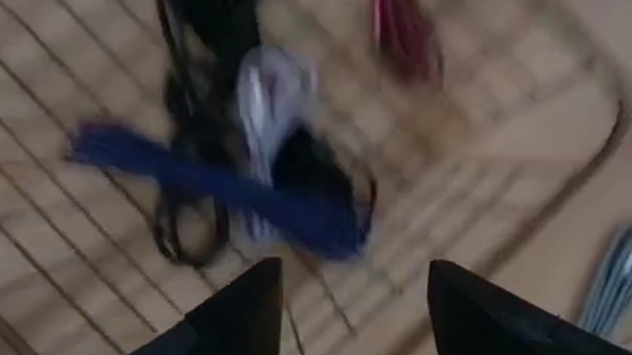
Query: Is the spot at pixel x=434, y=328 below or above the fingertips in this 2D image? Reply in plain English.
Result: In the 2D image, the spot at pixel x=434, y=328 is below the fingertips.
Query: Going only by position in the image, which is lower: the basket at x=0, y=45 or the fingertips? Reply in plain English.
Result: The fingertips are lower in the image.
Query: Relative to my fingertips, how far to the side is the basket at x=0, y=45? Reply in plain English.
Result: That's 20.0 centimetres to the left.
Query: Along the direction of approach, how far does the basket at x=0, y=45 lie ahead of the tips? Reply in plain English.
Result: The basket at x=0, y=45: 20.4 centimetres.
